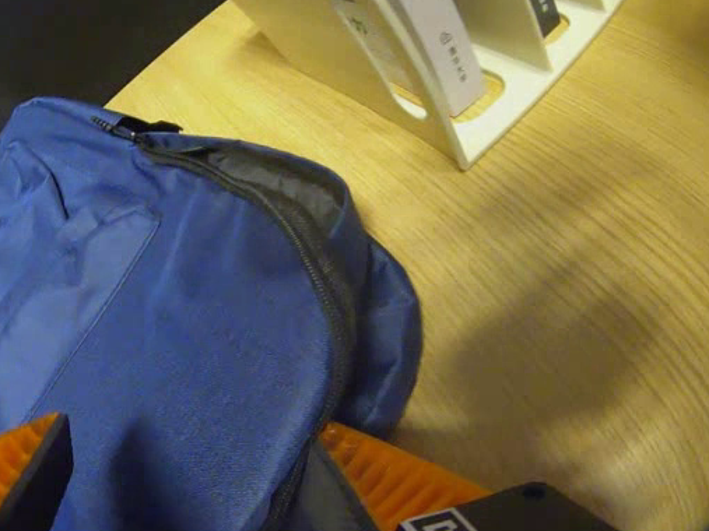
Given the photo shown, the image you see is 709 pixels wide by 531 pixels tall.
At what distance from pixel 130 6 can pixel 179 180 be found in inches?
16.09

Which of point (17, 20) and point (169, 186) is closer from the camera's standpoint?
point (169, 186)

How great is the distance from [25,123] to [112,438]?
1.029 ft

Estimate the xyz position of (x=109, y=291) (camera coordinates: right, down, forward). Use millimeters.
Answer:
(-125, 17, 206)

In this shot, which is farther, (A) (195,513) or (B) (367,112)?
(B) (367,112)

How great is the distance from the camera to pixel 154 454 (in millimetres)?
147

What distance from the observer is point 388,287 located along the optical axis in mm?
180

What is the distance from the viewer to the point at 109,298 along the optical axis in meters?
0.20

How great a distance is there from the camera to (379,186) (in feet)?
0.80

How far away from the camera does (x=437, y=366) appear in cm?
18.3

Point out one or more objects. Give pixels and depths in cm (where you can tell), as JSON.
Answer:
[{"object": "limp fabric schoolbag", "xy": [139, 340], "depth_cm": 18.1}, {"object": "bench", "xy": [614, 282]}]

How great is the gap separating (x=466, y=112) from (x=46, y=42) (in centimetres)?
49.0

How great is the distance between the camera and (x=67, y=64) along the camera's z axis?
42.1 centimetres

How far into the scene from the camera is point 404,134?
9.98 inches

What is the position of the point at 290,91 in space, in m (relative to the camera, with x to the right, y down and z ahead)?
(-0.040, -0.148, 0.315)

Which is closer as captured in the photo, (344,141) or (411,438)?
(411,438)

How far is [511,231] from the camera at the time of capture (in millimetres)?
197

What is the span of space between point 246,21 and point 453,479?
18.77 inches
